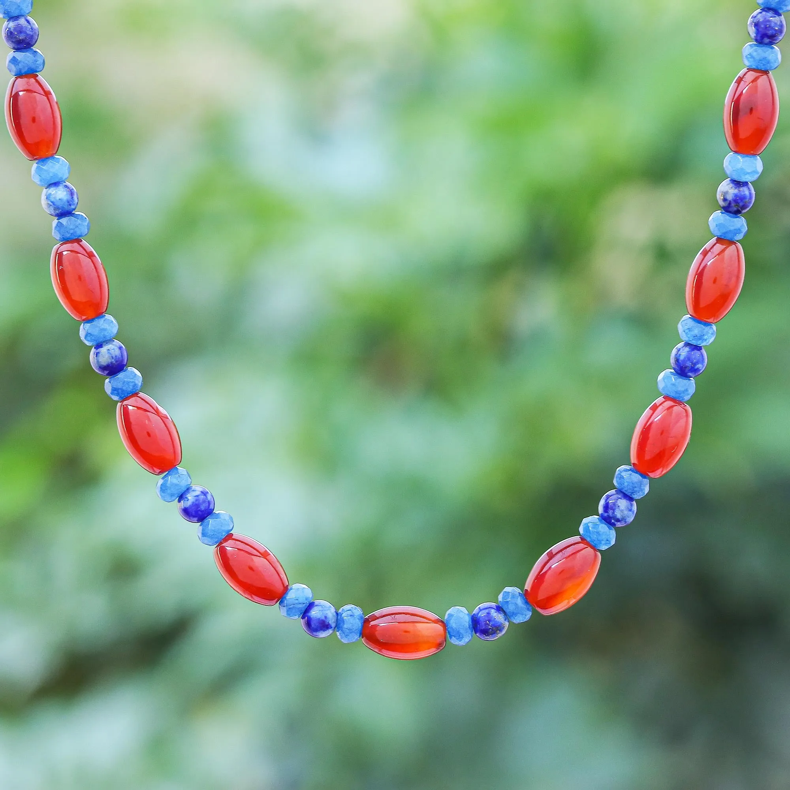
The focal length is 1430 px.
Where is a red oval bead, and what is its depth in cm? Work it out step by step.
Pixel: (751, 111)
Edge pixels: (745, 152), (757, 69)
Size in pixels = √((757 − 745)² + (152 − 69)²) = 84 px
Actual size ≈ 1.4 cm
Depth = focal length × actual size / size in pixels = 1430 × 1.4 / 84 = 23.8 cm
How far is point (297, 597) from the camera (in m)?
0.254
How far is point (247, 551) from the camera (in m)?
0.253
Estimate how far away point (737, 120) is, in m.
0.239
